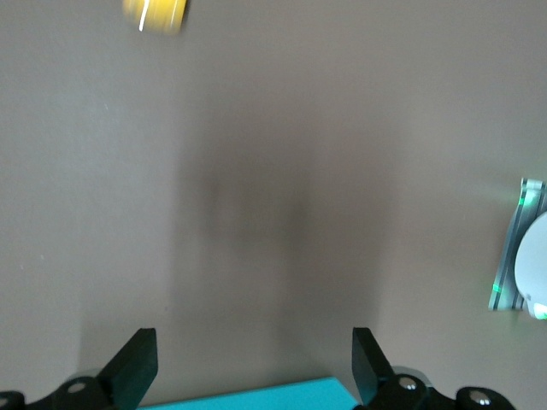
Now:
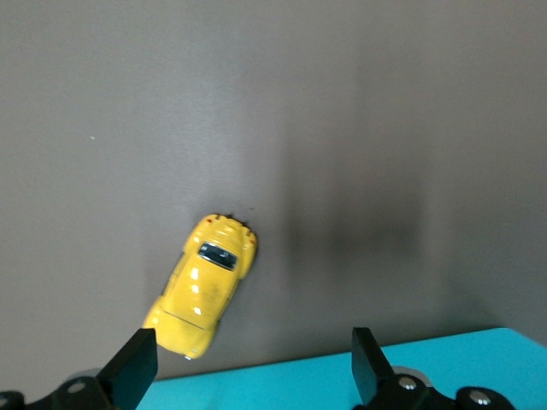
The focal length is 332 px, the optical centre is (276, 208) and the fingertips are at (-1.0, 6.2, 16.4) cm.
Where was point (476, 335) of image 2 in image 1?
[304, 385]
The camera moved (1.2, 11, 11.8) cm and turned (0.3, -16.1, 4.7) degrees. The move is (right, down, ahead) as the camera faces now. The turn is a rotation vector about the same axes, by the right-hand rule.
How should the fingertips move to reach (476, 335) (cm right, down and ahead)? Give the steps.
Same point in image 1: (304, 385)
Lens distortion: small
Corrected for the turn = (304, 385) rotated by (-0.3, 16.1, -4.7) degrees = (419, 393)
Shift in y = 393 − 335 = 58 px
Pixels from centre = 393 − 208 = 185 px
Depth = (focal length × move down − pixels from centre × move ahead) / shift = (332 × 11 − 185 × 11.8) / 58 = (3652 − 2183) / 58 = 1469 / 58 = 25.3 cm
Right of the camera ≈ 15.4 cm
Down from the camera ≈ 9.8 cm
Offset = (right, down, depth) − fingertips = (15.4, 9.8, 25.3) − (-1.0, 6.2, 16.4) = (16.4, 3.6, 8.9) cm
Would the fingertips close on that exact spot? no
